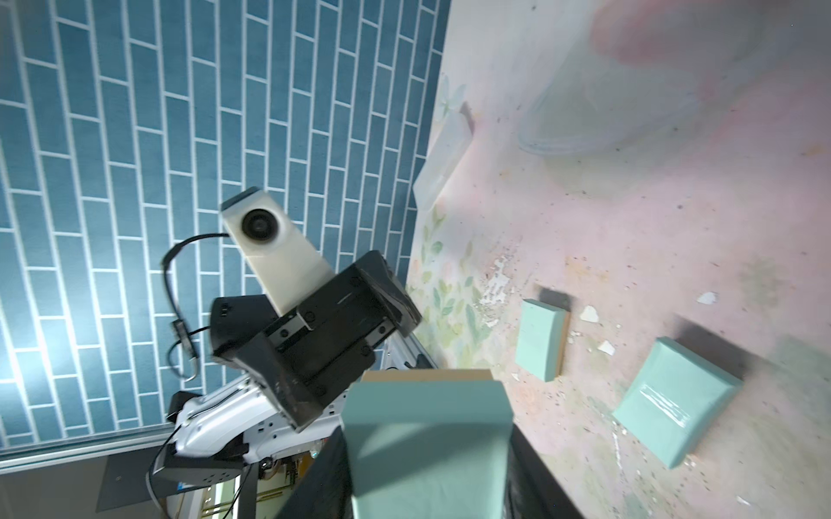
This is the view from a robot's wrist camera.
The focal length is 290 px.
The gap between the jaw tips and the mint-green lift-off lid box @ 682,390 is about 24 cm.
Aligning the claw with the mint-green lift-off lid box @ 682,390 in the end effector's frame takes 20 cm to the right and 9 cm down.
